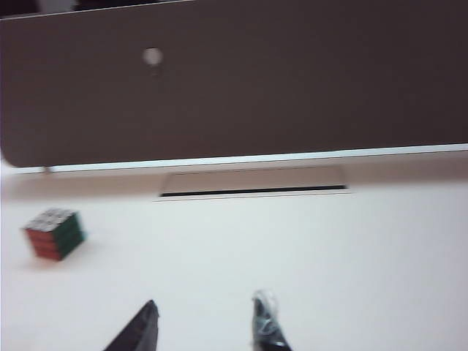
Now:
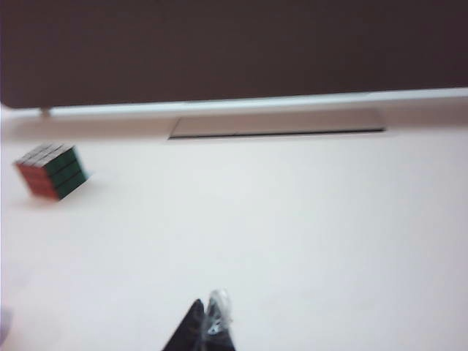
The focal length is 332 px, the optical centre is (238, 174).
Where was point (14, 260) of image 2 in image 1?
[26, 320]
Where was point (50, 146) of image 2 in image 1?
[55, 212]
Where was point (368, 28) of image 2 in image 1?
[330, 99]
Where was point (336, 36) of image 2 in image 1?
[303, 106]
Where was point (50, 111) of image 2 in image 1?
[51, 167]
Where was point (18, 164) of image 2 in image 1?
[26, 229]
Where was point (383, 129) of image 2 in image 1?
[346, 186]
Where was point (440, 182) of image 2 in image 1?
[391, 237]
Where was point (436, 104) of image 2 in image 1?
[394, 161]
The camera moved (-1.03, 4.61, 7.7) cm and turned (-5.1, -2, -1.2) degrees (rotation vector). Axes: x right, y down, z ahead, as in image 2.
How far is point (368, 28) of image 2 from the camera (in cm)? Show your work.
Match in image 1: (330, 99)
Lens distortion: small
Without the rotation = (330, 99) rotated by (5.1, 2, 1.2) degrees = (347, 68)
Shift in y = 68 - 28 = 40 px
Pixels from centre = 68 - 174 = -106 px
Depth = (focal length · move down - pixels from centre · move ahead) / shift = (332 · 4.61 - (-106) · 7.7) / 40 = (1530.52 - (-816.2)) / 40 = 2346.72 / 40 = 58.7 cm
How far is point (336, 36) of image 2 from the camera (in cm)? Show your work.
Match in image 1: (303, 106)
Lens distortion: small
Without the rotation = (303, 106) rotated by (5.1, 2, 1.2) degrees = (319, 75)
Shift in y = 75 - 36 = 39 px
Pixels from centre = 75 - 174 = -99 px
Depth = (focal length · move down - pixels from centre · move ahead) / shift = (332 · 4.61 - (-99) · 7.7) / 39 = (1530.52 - (-762.3)) / 39 = 2292.82 / 39 = 58.8 cm
